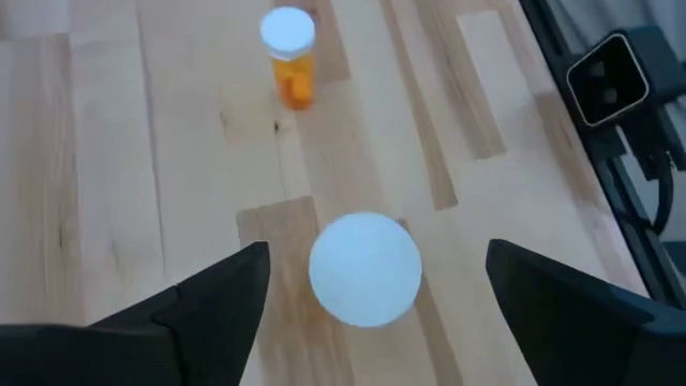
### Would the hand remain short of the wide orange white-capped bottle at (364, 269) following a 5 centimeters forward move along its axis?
no

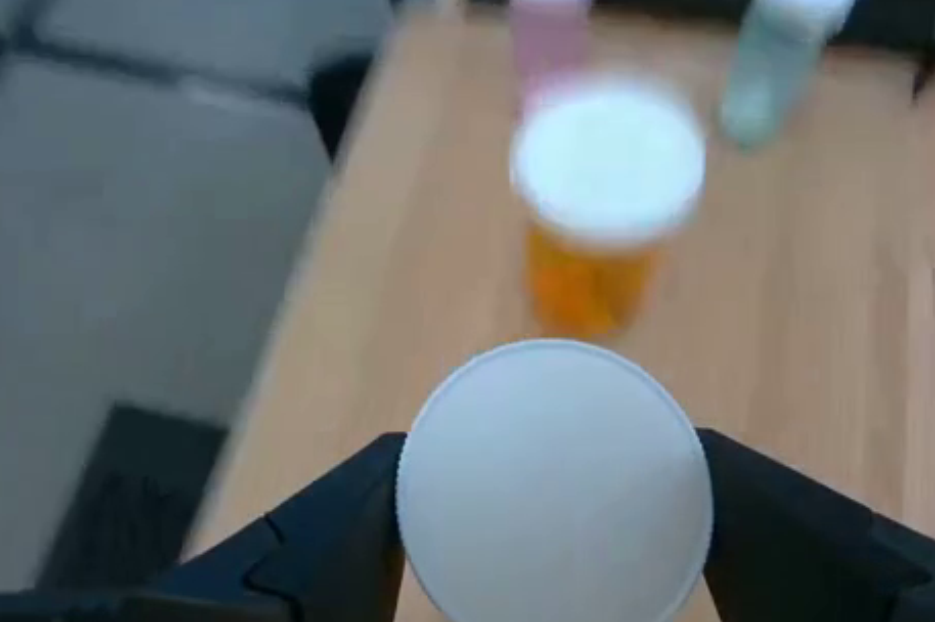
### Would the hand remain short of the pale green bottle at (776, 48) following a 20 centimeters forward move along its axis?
no

